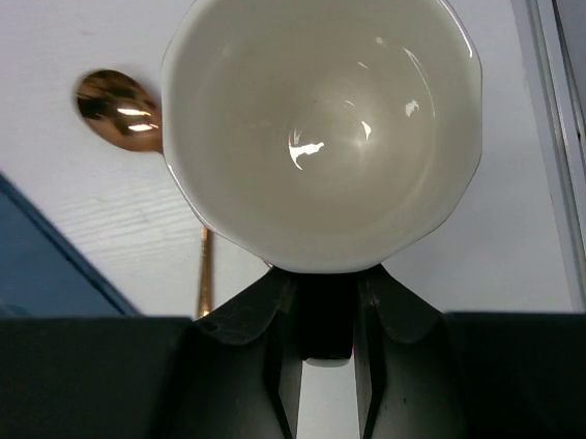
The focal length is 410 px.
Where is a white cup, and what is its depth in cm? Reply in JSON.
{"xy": [323, 75], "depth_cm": 12.4}
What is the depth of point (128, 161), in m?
0.249
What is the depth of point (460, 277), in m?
0.264
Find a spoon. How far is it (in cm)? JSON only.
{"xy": [116, 106], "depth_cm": 23.1}
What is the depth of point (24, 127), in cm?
24.5
